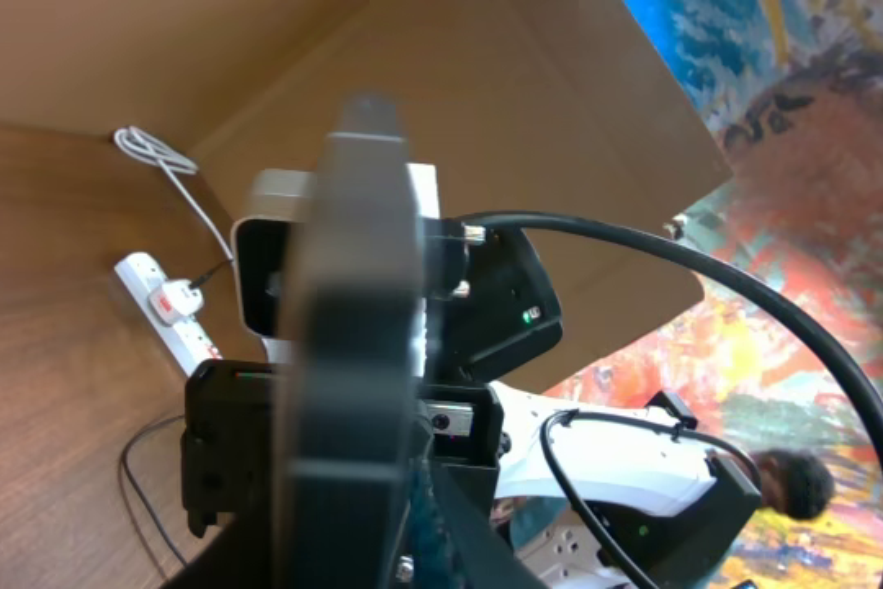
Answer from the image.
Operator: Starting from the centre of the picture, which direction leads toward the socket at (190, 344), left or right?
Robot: left
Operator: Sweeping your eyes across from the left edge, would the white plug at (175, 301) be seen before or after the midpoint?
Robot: before
